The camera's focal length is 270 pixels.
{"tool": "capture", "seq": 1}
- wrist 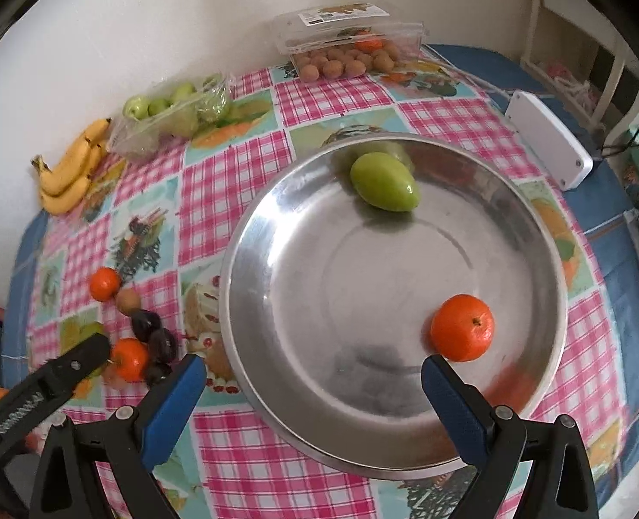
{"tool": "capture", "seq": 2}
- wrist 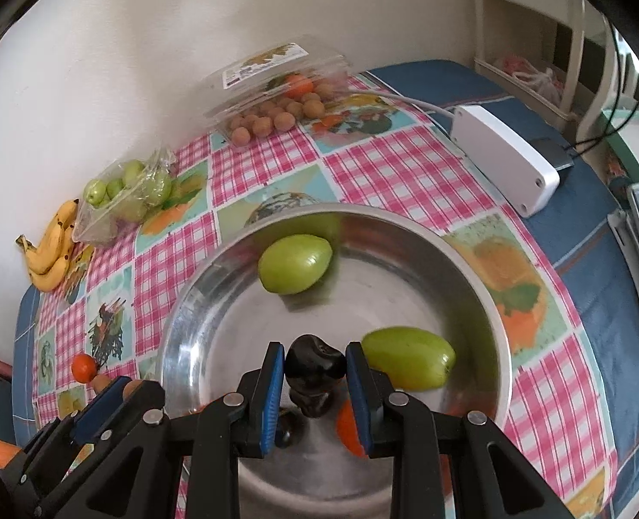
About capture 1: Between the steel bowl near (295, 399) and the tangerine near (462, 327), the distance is 106 mm.
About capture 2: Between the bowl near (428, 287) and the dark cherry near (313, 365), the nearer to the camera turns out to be the dark cherry.
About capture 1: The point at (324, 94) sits 271 mm from the camera.
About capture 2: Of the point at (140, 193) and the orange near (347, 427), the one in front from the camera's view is the orange near (347, 427).
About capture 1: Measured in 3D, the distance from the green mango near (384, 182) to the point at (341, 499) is 220 mm.
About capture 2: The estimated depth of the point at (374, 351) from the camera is 139 mm.
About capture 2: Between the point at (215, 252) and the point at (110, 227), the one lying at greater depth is the point at (110, 227).
